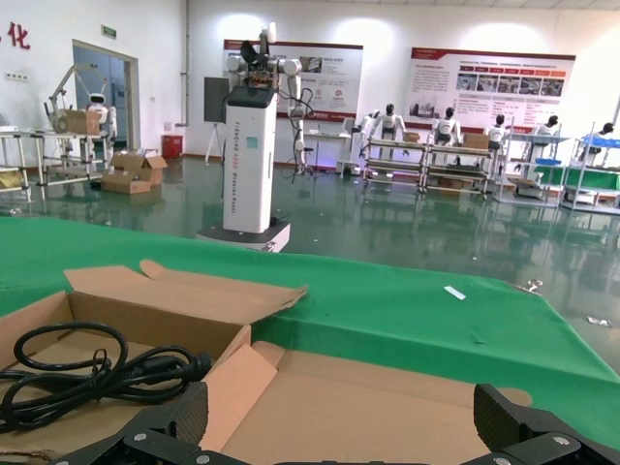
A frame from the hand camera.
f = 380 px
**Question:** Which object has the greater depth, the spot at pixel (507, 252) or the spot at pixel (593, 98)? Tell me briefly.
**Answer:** The spot at pixel (593, 98) is deeper.

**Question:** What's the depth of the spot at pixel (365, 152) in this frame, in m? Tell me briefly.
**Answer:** Approximately 6.33 meters.

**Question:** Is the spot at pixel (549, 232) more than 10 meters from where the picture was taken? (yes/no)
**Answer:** No

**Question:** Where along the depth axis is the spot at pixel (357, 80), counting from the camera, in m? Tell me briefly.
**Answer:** Around 6.33 meters.

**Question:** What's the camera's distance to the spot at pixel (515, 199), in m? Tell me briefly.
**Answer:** Around 5.76 meters.

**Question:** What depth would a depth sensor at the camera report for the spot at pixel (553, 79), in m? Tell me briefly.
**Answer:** Depth: 5.90 meters.

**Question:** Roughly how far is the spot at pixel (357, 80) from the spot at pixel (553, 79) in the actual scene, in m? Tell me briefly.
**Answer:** About 3.07 meters, straight-line.

